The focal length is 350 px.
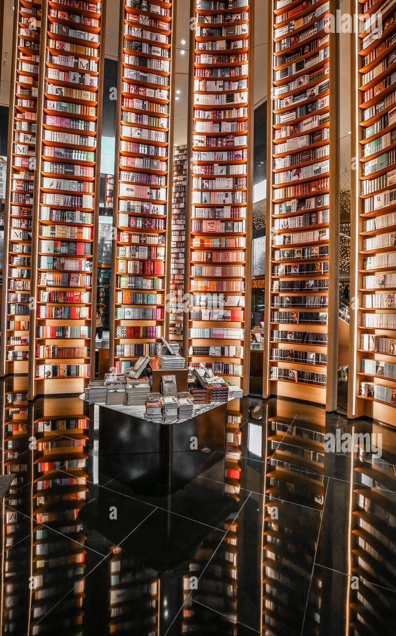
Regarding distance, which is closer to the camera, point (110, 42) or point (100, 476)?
point (100, 476)

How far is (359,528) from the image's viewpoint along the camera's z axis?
7.85 ft

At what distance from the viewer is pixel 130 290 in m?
6.00

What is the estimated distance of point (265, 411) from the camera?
525cm

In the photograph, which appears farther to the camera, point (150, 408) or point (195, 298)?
point (195, 298)

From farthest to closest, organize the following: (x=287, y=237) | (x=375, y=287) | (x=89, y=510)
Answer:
(x=287, y=237), (x=375, y=287), (x=89, y=510)

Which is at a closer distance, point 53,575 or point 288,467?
point 53,575

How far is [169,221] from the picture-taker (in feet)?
20.0

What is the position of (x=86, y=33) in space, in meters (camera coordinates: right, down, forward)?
(-1.82, -4.64, 5.92)

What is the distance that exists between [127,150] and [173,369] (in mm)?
4160

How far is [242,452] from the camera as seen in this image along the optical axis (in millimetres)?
3675

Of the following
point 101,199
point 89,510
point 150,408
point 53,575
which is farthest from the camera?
point 101,199

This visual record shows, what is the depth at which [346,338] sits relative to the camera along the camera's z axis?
204 inches

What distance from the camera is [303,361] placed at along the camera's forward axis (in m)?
5.61

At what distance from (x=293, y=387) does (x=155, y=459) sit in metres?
3.30

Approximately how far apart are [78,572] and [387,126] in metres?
5.48

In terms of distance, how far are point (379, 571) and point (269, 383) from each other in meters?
4.09

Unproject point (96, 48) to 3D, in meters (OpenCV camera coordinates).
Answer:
(-1.65, -4.39, 5.91)

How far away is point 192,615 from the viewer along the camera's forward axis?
5.40 ft

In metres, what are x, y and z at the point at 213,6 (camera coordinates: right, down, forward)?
(0.26, -5.32, 6.23)

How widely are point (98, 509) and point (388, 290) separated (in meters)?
4.15

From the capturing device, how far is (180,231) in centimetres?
972

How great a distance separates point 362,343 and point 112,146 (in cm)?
773
